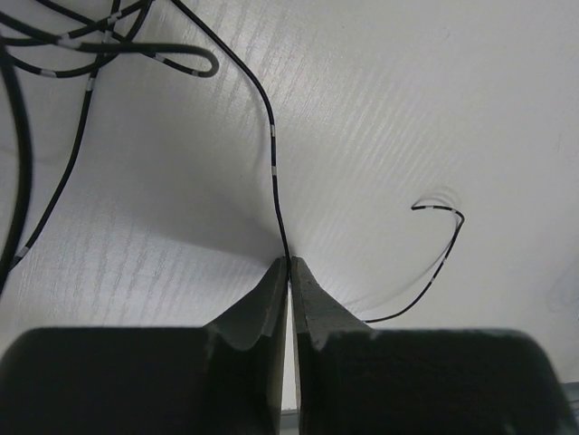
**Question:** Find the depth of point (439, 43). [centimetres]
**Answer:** 11.9

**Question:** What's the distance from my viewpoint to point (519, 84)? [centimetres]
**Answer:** 14.2

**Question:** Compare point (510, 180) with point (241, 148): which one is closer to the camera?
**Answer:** point (241, 148)

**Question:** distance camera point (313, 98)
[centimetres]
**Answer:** 11.5

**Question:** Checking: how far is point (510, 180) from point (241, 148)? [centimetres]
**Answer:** 14.5

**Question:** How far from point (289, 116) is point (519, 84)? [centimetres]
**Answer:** 10.4

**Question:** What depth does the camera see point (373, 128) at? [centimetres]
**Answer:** 12.9

